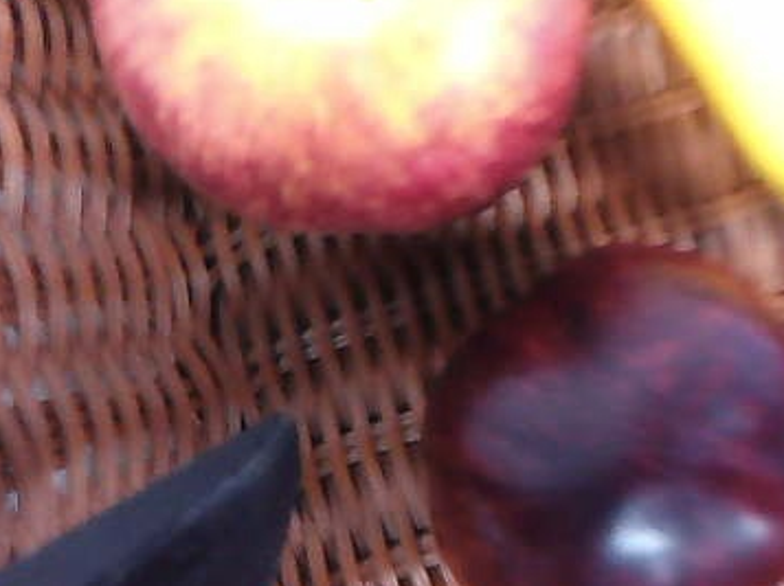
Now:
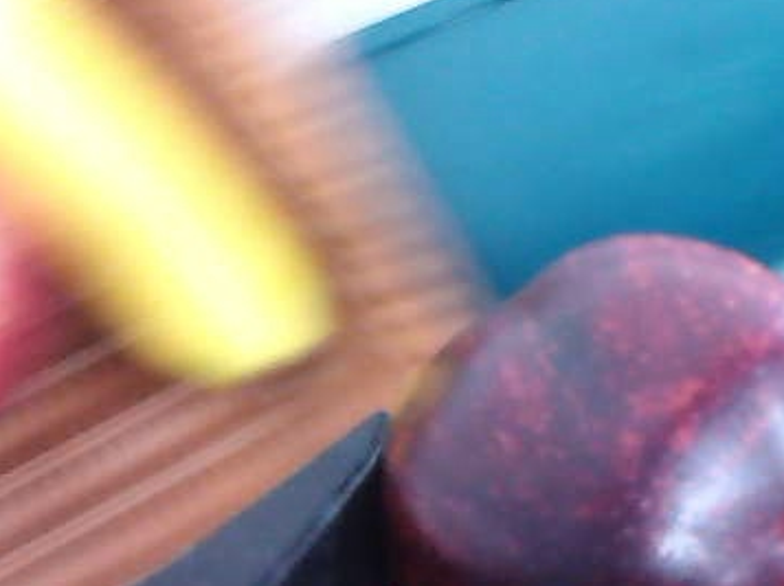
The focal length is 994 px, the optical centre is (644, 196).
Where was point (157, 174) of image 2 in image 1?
out of view
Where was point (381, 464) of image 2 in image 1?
on the gripper
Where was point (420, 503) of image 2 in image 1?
moved
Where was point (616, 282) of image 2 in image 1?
moved
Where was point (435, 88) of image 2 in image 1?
out of view
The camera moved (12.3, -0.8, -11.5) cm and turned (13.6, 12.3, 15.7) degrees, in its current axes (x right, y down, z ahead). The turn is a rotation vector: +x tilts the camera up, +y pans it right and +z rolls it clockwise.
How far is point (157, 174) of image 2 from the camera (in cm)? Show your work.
Match in image 1: out of view, so can't triangulate
Estimated depth ≈ 29.2 cm
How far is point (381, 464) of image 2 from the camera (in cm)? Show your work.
Match in image 1: it moves with the camera, so can't triangulate
Estimated depth ≈ 10.9 cm
